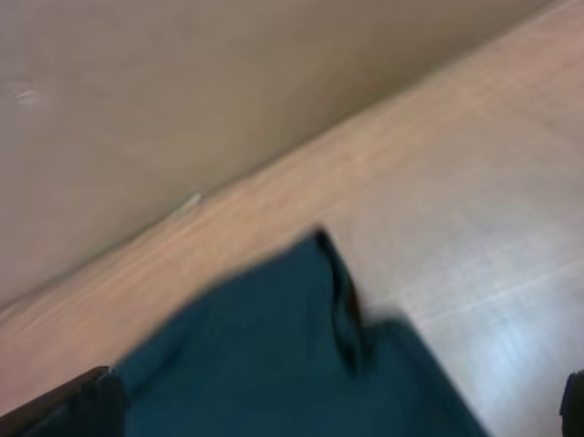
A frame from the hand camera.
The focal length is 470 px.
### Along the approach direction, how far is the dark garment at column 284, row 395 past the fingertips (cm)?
15.0

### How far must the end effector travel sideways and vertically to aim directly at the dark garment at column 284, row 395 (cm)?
left 3.8, then down 15.0

